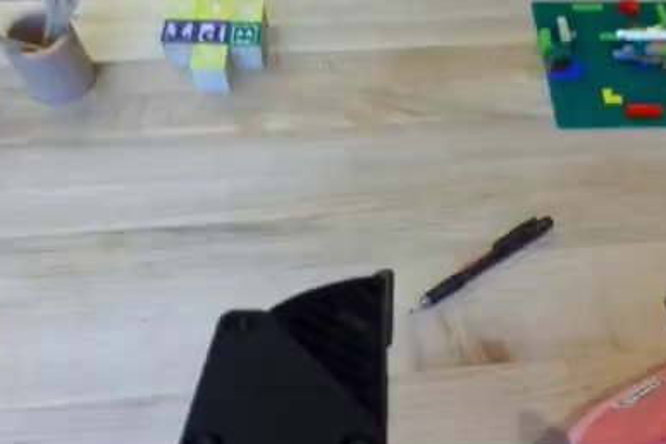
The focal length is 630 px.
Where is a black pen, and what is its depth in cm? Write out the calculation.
Position in the image: (534, 228)
Edge pixels: (418, 303), (550, 217)
Apparent size = sqrt((550 - 418)**2 + (303 - 217)**2) = 158 px
Real size ~ 13.2 cm
Depth = focal length * real size / apparent size = 630 * 13.2 / 158 = 52.6 cm
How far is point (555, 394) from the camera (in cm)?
45.9
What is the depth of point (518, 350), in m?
0.474
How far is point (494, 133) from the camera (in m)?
0.566
